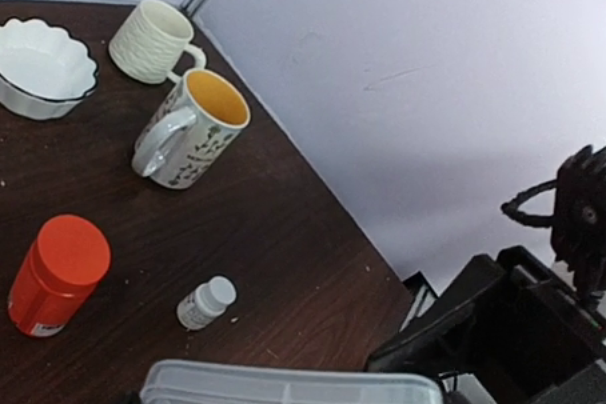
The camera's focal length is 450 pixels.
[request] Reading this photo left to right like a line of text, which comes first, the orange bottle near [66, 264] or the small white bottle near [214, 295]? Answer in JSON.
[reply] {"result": "the orange bottle"}
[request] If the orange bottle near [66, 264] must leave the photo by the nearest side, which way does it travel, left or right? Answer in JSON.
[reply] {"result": "left"}
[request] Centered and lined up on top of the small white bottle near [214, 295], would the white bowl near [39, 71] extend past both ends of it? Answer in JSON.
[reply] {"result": "yes"}
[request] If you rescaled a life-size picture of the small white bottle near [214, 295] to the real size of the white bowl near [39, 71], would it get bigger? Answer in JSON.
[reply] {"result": "yes"}
